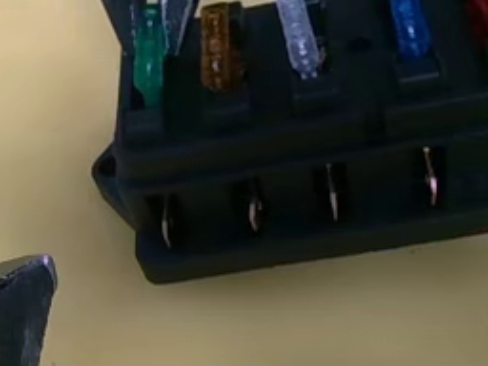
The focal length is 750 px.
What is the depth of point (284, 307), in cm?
14.6
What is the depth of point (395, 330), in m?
0.140
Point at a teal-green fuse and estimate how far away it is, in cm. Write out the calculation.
Pixel: (151, 37)
Opposite edges: (146, 105), (153, 4)
Span in the image = √((153 − 146)² + (105 − 4)²) = 101 px
Real span ≈ 1.7 cm
Depth = focal length × real span / span in the image = 750 × 1.7 / 101 = 12.6 cm
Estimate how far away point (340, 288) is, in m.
0.147
